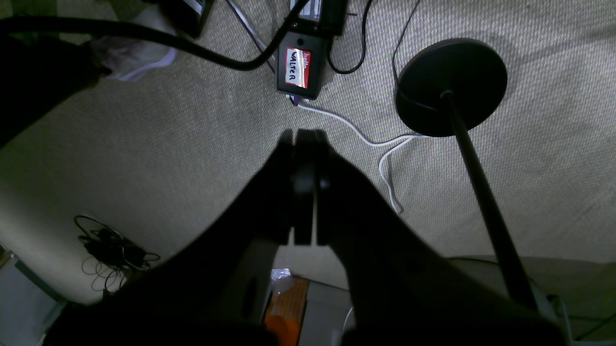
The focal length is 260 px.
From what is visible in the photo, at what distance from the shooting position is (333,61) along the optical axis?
497 mm

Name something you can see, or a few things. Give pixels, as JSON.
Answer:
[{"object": "red name label", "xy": [298, 67]}, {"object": "white cable", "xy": [365, 139]}]
